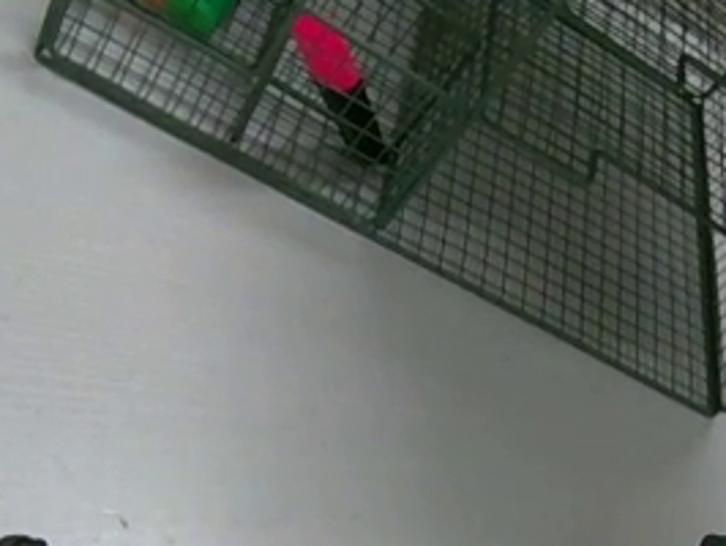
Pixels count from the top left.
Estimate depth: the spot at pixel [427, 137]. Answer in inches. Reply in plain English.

Relative to the camera, the spot at pixel [427, 137] sits at a depth of 21.3 inches.

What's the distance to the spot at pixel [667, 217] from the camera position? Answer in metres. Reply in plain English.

Looking through the camera, the spot at pixel [667, 217] is about 0.690 metres away.

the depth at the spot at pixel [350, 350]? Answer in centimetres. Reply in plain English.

The spot at pixel [350, 350] lies at roughly 48.2 centimetres from the camera.

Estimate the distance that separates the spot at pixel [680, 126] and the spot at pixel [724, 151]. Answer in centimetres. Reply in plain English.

From the spot at pixel [680, 126] to the spot at pixel [724, 151] it is 4.2 centimetres.

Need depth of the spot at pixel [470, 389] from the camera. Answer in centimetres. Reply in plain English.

In camera coordinates, the spot at pixel [470, 389] has a depth of 50.4 centimetres.

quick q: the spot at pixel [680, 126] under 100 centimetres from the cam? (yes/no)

yes

